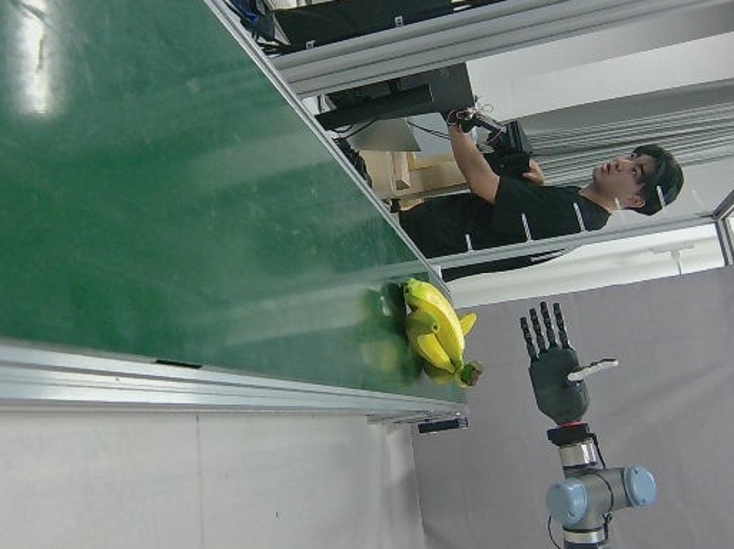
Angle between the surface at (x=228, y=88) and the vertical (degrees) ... 90
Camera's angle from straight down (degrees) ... 77
